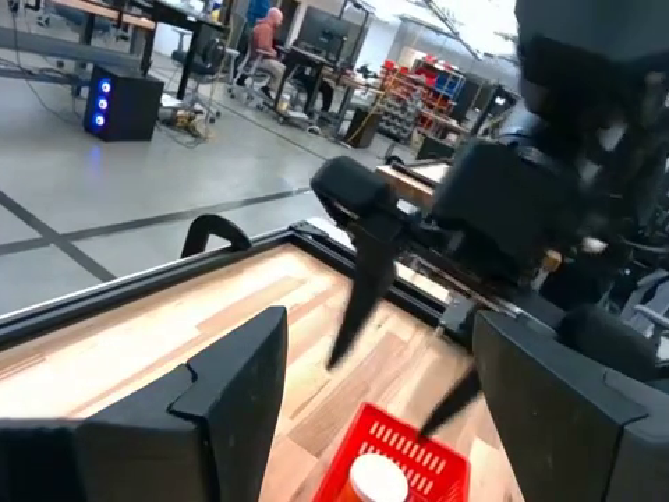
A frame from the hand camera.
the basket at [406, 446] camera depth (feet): 1.4
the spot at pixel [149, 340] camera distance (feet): 1.6
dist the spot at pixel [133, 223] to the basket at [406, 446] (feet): 7.8
